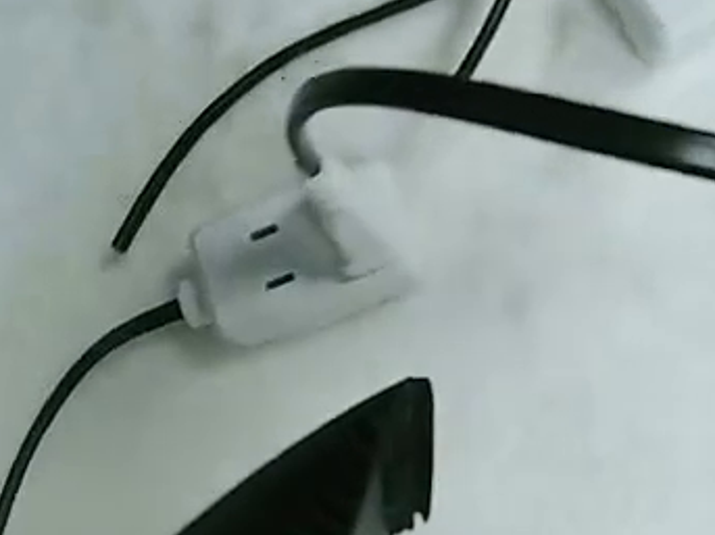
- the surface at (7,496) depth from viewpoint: 23.2 centimetres.
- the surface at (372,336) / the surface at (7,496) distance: 9.3 centimetres.
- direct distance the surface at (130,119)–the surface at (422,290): 8.6 centimetres.
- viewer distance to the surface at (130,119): 24.6 centimetres.
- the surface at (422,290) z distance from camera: 22.4 centimetres.
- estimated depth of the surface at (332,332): 22.7 centimetres.
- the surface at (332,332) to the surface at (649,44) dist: 10.1 centimetres.
